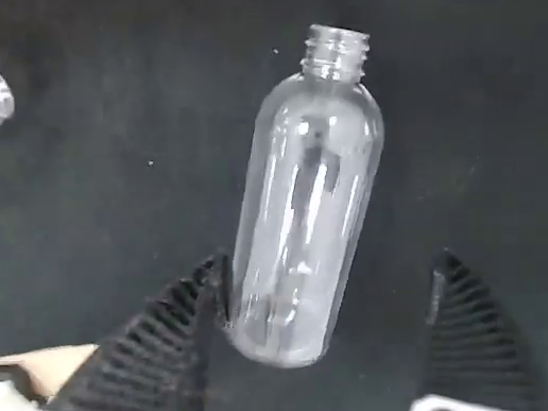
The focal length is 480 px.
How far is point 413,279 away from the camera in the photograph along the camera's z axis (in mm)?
203

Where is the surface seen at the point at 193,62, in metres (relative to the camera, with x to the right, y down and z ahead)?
(-0.028, -0.050, 0.167)

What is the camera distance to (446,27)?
165 millimetres

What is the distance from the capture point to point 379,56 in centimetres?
16.8

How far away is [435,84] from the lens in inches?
6.79

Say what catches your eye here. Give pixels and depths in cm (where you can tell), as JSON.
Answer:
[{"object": "table", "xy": [493, 82], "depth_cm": 17.3}, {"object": "lone bottle", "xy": [307, 221]}]

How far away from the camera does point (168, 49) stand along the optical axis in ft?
0.541

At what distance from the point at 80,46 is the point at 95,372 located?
0.117 meters

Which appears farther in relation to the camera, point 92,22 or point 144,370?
point 92,22

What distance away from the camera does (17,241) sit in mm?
192

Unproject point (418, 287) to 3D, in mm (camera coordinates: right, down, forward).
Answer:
(61, 35, 205)

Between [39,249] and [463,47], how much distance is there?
177 mm

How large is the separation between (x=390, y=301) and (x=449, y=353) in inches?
4.64

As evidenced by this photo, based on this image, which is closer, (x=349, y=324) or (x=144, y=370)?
(x=144, y=370)

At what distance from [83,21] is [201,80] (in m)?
0.042

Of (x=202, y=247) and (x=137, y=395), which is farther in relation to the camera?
(x=202, y=247)

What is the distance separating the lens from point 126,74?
0.168m

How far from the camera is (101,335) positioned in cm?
20.9
